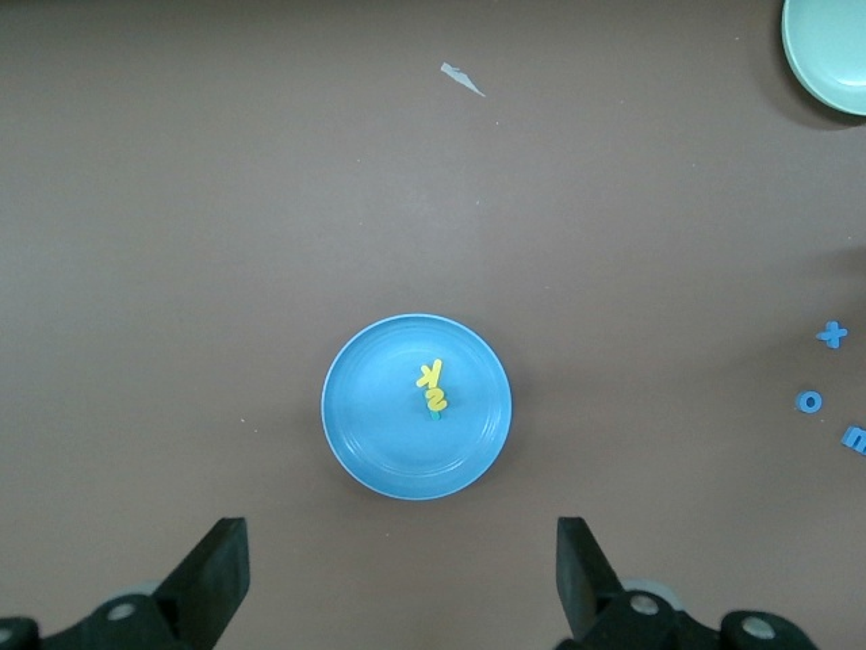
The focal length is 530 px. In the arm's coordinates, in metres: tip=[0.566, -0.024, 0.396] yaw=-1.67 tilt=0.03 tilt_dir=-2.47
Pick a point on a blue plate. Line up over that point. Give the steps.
Blue plate: at (372, 434)
Where the gripper would land: (420, 348)
Gap right in the image ≈ -0.053 m
Gap up in the image ≈ -0.090 m
Image right, in the arm's axes = (cos(yaw), sin(yaw)) = (cos(-1.67), sin(-1.67)) = (-0.099, -0.995)
Image up, in the arm's axes = (-sin(yaw), cos(yaw)) = (0.995, -0.099)
Move = gap right × image right + gap up × image up = -0.053 × (-0.099, -0.995) + (-0.090) × (0.995, -0.099) = (-0.084, 0.062) m
New position = tip + move = (0.566, -0.024) + (-0.084, 0.062) = (0.482, 0.038) m
Distance to move = √((-0.084)² + 0.062²) = 0.104 m
Lined up already (within 0.02 m)? 0.104 ≥ 0.02, so no
